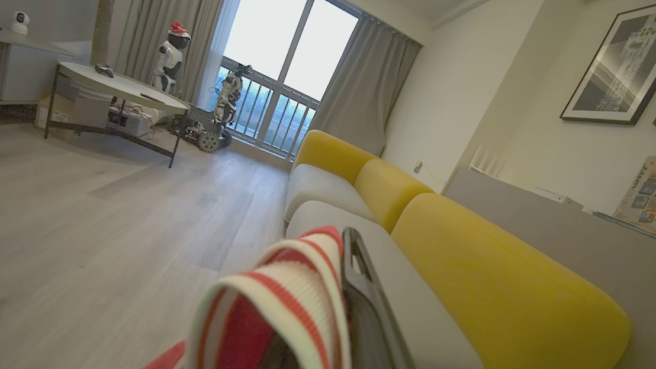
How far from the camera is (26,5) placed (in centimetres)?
189.2

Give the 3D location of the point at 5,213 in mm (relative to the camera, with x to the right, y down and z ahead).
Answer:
(-1222, 109, 1093)

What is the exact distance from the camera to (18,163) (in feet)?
4.690

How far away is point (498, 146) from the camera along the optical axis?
1.957 meters

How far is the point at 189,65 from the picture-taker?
129.70 inches

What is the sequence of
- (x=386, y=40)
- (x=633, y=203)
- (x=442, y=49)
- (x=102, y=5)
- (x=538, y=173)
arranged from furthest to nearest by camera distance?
1. (x=386, y=40)
2. (x=442, y=49)
3. (x=102, y=5)
4. (x=538, y=173)
5. (x=633, y=203)

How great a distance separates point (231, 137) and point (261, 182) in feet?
3.499

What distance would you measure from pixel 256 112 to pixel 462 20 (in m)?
2.525

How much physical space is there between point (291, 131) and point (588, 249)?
10.978ft

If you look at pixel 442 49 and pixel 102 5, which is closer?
pixel 102 5

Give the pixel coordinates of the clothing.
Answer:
(278, 333)

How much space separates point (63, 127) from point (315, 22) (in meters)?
2.831

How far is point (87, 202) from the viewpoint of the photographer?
54.40 inches

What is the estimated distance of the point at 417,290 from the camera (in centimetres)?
107.0

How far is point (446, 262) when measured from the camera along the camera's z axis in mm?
1192

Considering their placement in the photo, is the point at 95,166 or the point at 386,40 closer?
the point at 95,166

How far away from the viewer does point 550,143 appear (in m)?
1.663

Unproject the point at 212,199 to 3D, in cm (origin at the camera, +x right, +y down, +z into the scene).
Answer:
(-77.3, 10.6, 199.2)
